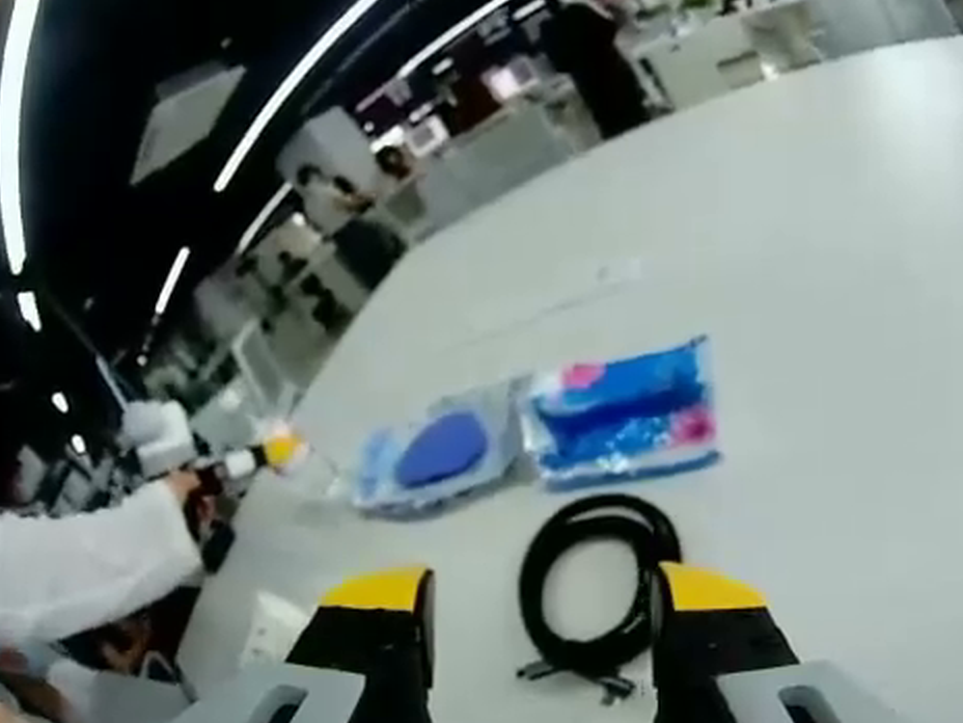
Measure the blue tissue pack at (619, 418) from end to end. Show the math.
Real size ≈ 13.1 cm
Endpoints: (525, 437), (710, 400)
Size in the image = √((710 - 525)² + (437 - 400)²) = 189 px
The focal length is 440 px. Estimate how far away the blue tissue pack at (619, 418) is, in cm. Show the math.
Distance = focal length · real size / size in the image = 440 · 13.1 / 189 = 30.5 cm
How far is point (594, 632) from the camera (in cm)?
20.9
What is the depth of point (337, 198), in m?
3.279
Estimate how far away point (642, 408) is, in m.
0.282
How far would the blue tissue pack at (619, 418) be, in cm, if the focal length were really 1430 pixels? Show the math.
Distance = focal length · real size / size in the image = 1430 · 13.1 / 189 = 99.1 cm
